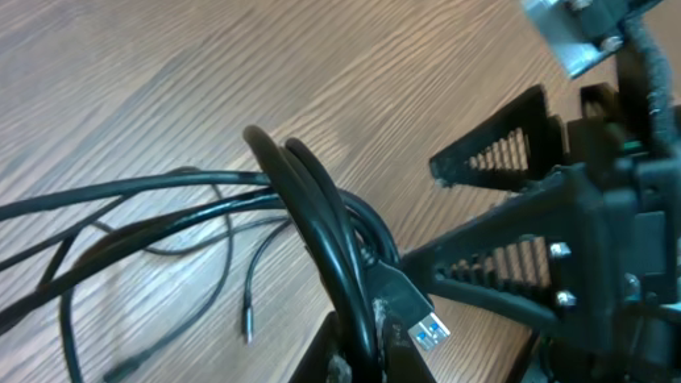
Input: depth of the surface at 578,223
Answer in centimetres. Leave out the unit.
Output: 13.2
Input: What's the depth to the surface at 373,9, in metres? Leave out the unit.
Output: 0.541
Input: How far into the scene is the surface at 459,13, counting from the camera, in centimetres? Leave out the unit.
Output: 58.6
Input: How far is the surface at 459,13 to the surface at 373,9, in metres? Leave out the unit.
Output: 0.133
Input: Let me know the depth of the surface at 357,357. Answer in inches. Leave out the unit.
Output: 3.2
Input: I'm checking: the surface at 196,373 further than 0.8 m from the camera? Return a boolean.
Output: false
